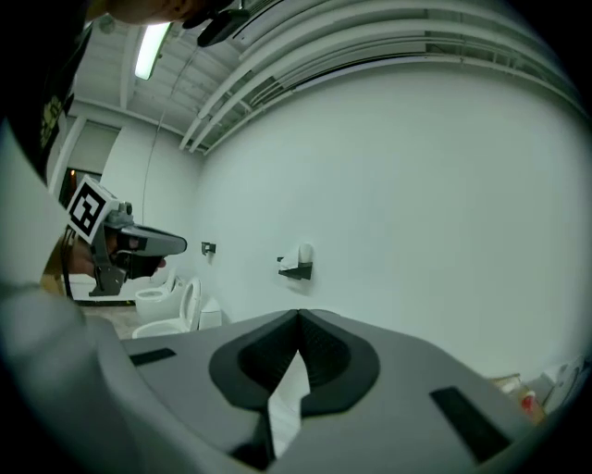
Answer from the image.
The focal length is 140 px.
Give me the depth of the point at column 260, row 135. -> 1.14 metres
Given the point at column 212, row 190 and the point at column 248, row 275, return the one closer to the camera. -> The point at column 248, row 275
The point at column 194, row 147 and the point at column 239, row 128: which of them is farther from the lens? -> The point at column 194, row 147
Has the point at column 340, row 150 got more than 1 metre of space between it and the camera? -> Nope
What's the depth of the point at column 229, row 130 in this frame? -> 1.41 metres
